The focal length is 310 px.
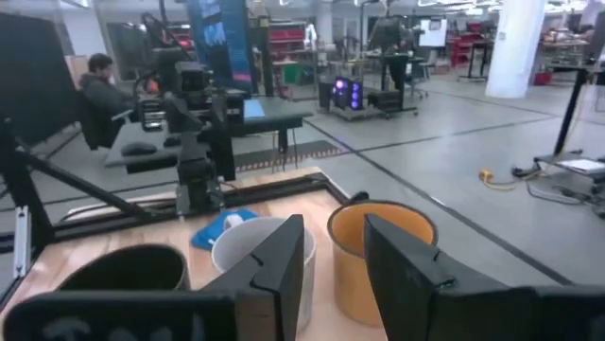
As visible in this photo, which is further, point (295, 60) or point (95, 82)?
point (295, 60)

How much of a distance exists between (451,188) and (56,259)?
2.880 meters

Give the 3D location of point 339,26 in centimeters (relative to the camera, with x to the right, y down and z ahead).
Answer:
(65.1, -265.1, 552.3)

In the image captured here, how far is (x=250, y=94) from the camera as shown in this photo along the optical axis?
1.067m

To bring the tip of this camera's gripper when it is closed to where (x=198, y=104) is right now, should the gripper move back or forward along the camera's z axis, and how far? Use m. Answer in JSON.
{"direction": "forward", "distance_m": 0.454}

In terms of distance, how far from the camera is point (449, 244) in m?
2.094

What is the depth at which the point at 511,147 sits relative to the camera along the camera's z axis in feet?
11.961

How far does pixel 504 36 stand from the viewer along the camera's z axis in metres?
5.195

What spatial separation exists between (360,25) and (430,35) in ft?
4.528

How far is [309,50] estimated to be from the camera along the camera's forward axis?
5.619 metres

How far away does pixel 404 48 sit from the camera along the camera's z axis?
193.50 inches

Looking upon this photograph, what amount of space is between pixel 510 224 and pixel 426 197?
0.649m

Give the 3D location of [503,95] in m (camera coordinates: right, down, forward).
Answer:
(3.602, -1.402, 5.488)

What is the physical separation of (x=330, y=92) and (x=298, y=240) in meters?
5.523

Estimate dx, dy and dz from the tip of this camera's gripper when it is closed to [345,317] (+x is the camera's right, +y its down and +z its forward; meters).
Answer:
(0.035, 0.140, 0.225)

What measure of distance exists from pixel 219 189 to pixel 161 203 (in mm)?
177

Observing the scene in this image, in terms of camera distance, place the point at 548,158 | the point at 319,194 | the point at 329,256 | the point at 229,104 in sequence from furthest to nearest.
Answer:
1. the point at 548,158
2. the point at 319,194
3. the point at 229,104
4. the point at 329,256

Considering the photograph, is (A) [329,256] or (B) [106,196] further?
(B) [106,196]

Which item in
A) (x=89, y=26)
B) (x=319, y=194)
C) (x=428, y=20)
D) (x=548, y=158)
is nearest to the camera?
(x=319, y=194)

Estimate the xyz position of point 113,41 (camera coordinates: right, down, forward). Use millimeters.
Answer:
(-2898, -2007, 4633)

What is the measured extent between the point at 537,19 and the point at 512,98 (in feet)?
4.213

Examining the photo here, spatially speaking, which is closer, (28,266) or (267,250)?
(267,250)

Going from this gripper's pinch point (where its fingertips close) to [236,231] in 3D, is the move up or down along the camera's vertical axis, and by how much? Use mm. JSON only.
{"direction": "down", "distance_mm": 47}

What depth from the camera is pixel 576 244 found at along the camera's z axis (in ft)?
6.561

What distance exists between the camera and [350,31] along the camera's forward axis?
218.55 inches

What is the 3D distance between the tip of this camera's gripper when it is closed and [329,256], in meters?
0.338

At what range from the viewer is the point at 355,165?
11.258ft
